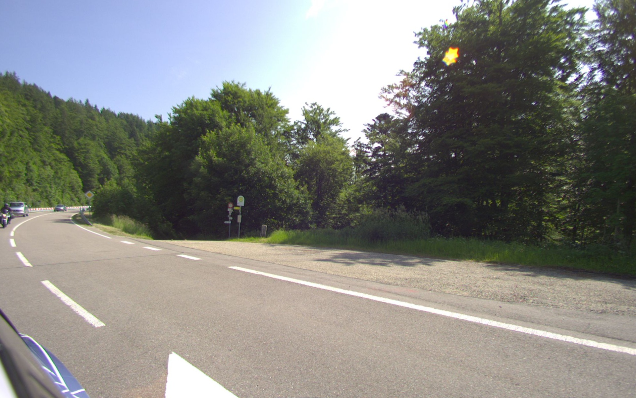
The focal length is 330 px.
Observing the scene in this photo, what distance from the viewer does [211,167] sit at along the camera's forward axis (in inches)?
1004

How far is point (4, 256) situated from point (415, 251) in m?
15.0

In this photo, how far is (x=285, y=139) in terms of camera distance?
39980mm

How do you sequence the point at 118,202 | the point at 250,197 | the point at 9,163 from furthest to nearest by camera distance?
the point at 9,163, the point at 118,202, the point at 250,197

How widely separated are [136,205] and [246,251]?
27.2 meters

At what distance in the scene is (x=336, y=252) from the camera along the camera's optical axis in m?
14.1

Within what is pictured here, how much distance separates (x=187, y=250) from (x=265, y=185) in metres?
12.0

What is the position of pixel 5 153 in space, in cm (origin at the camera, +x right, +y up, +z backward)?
(-5602, 794, -6027)

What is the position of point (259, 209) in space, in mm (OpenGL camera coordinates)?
(-4186, -905, -26021)

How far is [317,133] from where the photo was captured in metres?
39.9

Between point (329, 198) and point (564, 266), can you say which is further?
point (329, 198)

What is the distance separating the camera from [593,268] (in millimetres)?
11389

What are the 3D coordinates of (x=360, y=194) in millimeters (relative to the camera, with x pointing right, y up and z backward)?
(5203, 378, -36275)

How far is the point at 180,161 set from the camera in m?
35.0

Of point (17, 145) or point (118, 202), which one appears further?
point (17, 145)

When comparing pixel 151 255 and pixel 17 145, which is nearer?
pixel 151 255

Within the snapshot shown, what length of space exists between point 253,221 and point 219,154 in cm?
601

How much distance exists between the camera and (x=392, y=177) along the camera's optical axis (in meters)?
32.8

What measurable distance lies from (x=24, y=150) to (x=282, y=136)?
195 ft

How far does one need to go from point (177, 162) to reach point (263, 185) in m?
15.8

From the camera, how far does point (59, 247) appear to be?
42.1 ft

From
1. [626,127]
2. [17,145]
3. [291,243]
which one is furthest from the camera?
[17,145]

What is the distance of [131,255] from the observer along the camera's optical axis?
35.3 feet
